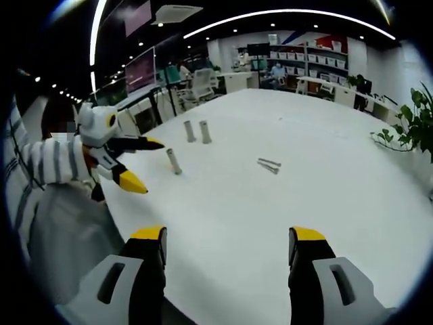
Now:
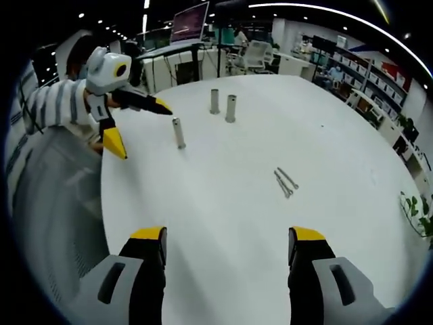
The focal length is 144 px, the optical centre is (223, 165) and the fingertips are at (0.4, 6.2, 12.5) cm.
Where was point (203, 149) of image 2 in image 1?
[196, 168]
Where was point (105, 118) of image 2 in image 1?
[114, 165]
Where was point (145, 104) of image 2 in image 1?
[138, 145]
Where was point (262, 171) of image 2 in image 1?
[248, 166]
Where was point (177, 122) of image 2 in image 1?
[171, 152]
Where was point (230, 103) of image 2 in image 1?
[203, 127]
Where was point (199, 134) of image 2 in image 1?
[188, 159]
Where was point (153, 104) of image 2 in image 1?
[146, 143]
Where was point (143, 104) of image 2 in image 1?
[136, 146]
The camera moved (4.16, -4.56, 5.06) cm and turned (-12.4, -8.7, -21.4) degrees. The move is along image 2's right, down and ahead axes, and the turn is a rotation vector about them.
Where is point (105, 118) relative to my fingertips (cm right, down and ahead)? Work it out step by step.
In image 1: (114, 165)
Lens distortion: too large to triangulate
Depth ≈ 14.0 cm
Right of the camera ≈ -16.4 cm
Down from the camera ≈ -6.6 cm
From the fingertips = (right, down, depth) - fingertips = (-16.4, -6.6, 14.0) - (0.4, 6.2, 12.5) = (-16.8, -12.8, 1.5) cm
Is that point where the fingertips would close? no
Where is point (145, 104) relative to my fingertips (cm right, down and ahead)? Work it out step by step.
In image 1: (138, 145)
Lens distortion: too large to triangulate
Depth ≈ 23.4 cm
Right of the camera ≈ -15.4 cm
Down from the camera ≈ -12.0 cm
From the fingertips = (right, down, depth) - fingertips = (-15.4, -12.0, 23.4) - (0.4, 6.2, 12.5) = (-15.8, -18.2, 10.9) cm
Is that point where the fingertips would close? no
